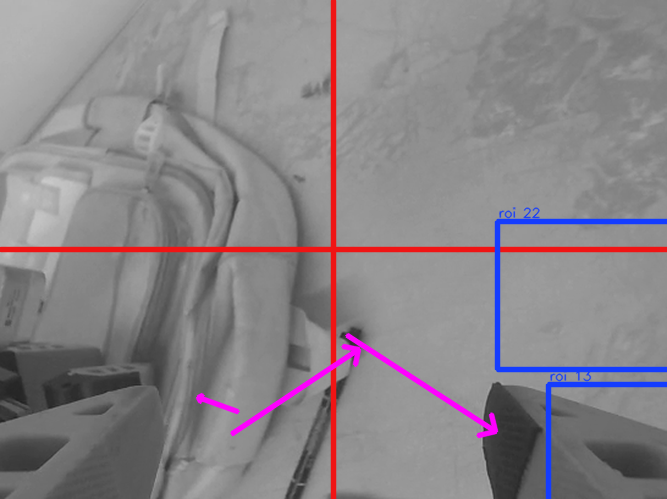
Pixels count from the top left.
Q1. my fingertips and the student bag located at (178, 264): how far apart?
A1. 10.5 inches

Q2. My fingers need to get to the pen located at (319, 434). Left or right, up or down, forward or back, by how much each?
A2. 0.2 inches left / 7.1 inches down / 5.9 inches forward

